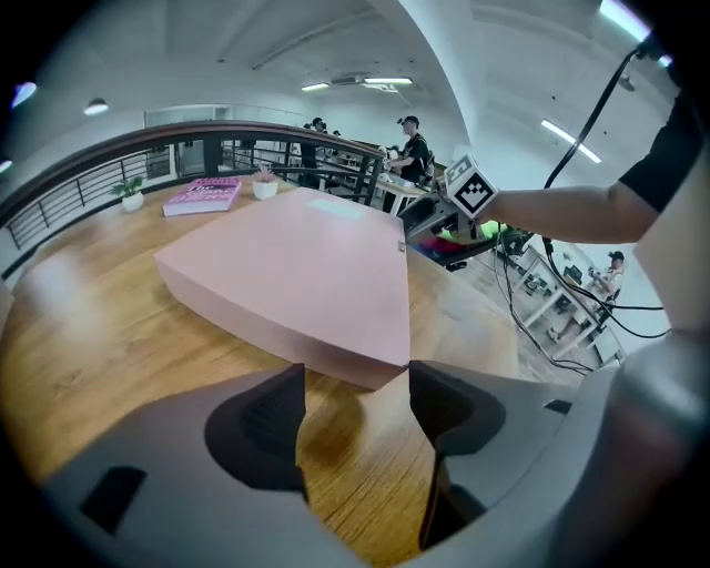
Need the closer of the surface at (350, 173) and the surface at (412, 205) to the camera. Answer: surface at (412, 205)
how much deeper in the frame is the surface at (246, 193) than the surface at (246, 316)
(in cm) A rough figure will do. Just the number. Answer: 30
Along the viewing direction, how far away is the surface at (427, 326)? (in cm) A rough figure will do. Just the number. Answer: 22
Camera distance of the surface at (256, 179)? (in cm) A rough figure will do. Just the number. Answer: 35
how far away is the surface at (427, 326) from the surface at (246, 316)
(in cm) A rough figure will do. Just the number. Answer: 21
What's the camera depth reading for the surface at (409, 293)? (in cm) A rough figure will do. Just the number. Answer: 26
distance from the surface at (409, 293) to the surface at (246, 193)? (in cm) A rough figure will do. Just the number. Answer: 51
